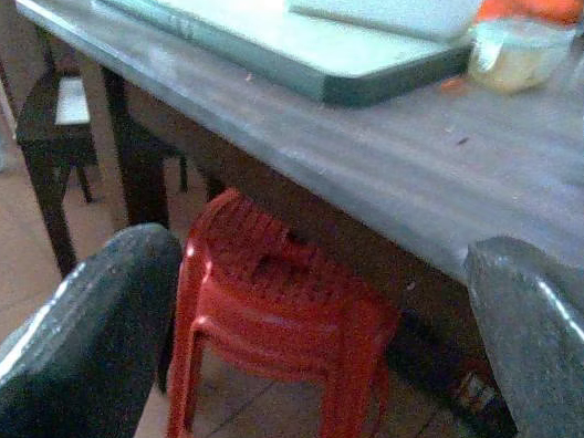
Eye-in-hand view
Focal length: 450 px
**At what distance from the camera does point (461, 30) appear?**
40.7 centimetres

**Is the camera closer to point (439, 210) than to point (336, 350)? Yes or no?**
Yes

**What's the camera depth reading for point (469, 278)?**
9.9 centimetres

